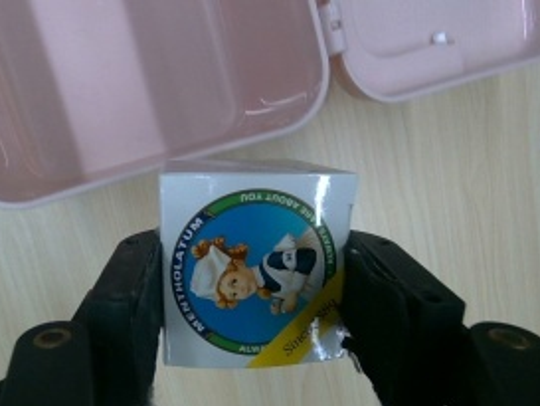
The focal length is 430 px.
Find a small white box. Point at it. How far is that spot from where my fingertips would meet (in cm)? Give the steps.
Where the fingertips would meet: at (248, 262), depth: about 11.2 cm
Small white box: at (254, 214), depth: about 9.2 cm
Forward = object depth - fingertip depth = 9.2 - 11.2 = -2.0 cm
Right of the fingertips: about 0.0 cm
Down from the fingertips: about -1.1 cm
Straight-line distance = sqrt(forward^2 + right^2 + down^2) = sqrt((-2.0)^2 + 0.0^2 + (-1.1)^2) = 2.3 cm
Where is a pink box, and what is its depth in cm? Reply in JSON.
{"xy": [80, 92], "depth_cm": 28.2}
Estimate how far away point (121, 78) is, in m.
0.28
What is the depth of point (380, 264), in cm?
8.6
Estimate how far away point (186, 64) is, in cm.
29.2
